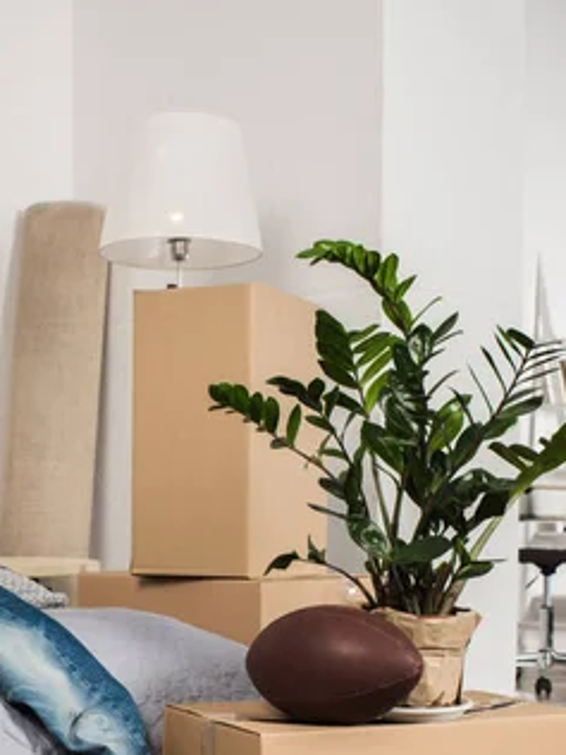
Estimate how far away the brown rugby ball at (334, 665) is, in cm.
168.4
